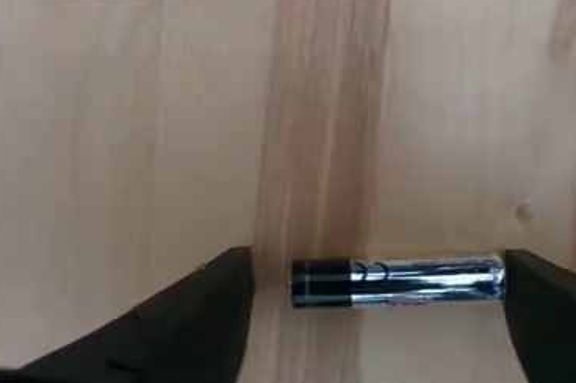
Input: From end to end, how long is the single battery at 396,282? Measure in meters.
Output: 0.042 m
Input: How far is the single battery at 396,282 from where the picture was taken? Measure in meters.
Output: 0.099 m
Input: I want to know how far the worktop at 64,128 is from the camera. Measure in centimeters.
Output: 9.8 cm
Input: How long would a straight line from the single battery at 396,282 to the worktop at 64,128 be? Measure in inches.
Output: 2.8 in
